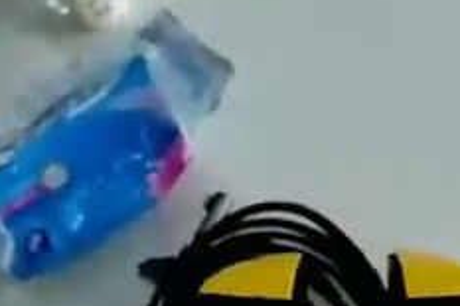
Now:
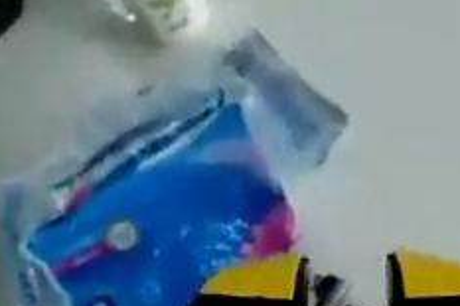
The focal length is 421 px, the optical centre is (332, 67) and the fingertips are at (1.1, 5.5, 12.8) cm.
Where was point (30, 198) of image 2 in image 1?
out of view
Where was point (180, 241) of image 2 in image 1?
[100, 175]
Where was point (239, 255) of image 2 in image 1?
[145, 184]
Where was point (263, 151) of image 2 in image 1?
[166, 98]
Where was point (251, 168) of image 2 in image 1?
[156, 112]
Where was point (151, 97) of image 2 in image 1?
[79, 70]
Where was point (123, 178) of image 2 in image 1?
[55, 130]
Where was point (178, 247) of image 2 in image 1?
[98, 180]
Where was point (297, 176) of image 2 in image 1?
[195, 120]
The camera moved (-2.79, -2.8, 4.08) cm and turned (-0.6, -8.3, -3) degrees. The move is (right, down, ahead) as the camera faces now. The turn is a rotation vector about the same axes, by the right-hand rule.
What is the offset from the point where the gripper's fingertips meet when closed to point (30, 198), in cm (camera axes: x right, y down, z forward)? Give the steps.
Same point in image 1: out of view, so can't triangulate
Depth by eye ≈ 19.8 cm
Right of the camera ≈ -18.4 cm
Down from the camera ≈ 8.0 cm
Offset = (right, down, depth) - fingertips = (-18.4, 8.0, 19.8) - (1.1, 5.5, 12.8) = (-19.5, 2.5, 7.0) cm
Between the fingers? no
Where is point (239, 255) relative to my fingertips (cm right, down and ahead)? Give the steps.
Same point in image 1: (145, 184)
Lens distortion: too large to triangulate
Depth by eye ≈ 16.2 cm
Right of the camera ≈ -3.9 cm
Down from the camera ≈ 8.0 cm
Offset = (right, down, depth) - fingertips = (-3.9, 8.0, 16.2) - (1.1, 5.5, 12.8) = (-5.0, 2.5, 3.4) cm
Between the fingers? no
